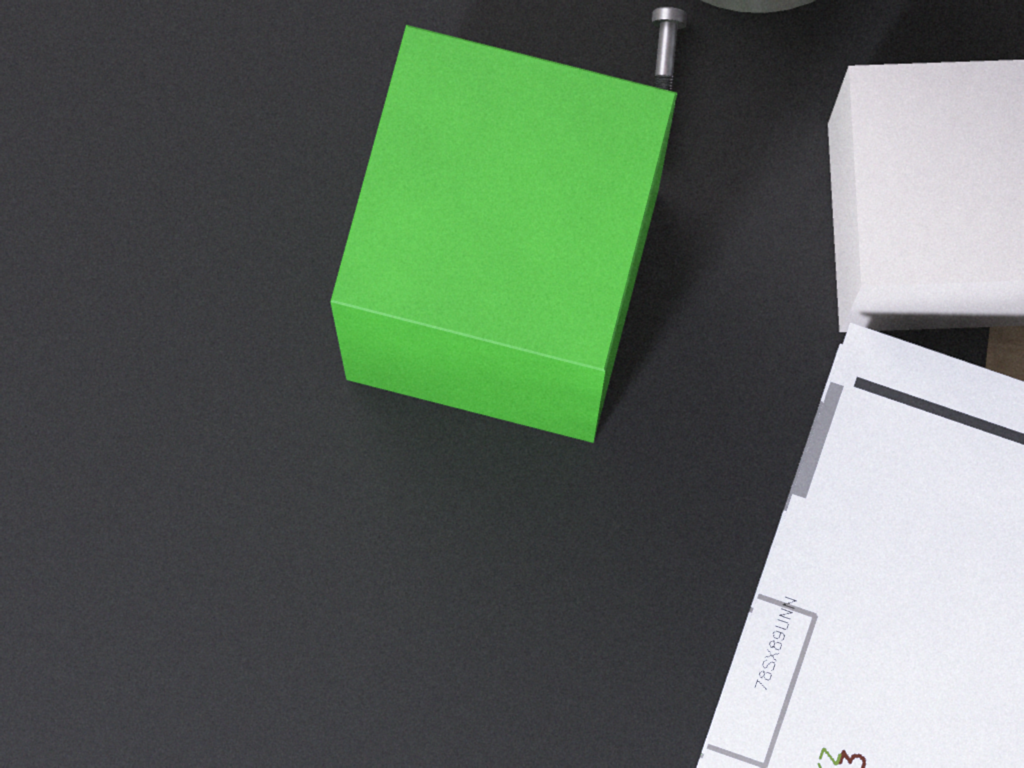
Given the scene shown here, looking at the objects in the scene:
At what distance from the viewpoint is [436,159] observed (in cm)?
71.0

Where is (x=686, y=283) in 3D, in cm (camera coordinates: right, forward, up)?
(3.8, 78.9, 2.2)

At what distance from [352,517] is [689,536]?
73mm

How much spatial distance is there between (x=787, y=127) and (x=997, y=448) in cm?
8.9

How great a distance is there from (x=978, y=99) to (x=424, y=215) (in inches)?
4.85

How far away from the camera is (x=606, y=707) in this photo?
77.2 cm

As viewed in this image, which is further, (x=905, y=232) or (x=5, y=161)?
(x=5, y=161)

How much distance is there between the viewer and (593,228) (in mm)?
708

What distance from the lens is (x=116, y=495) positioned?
780 mm

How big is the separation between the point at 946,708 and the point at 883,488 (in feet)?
0.156

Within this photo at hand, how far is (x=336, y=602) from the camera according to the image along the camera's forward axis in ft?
2.545

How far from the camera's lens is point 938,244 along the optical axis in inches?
29.24

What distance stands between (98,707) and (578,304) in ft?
0.483

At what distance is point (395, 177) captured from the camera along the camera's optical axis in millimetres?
709

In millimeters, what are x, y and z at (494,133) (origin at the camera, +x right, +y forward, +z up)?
(-3, 711, 49)

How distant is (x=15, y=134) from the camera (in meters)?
0.794

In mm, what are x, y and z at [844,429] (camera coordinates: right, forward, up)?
(70, 759, -10)

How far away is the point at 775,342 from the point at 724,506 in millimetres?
38

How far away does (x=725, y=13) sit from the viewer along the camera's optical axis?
0.801 meters
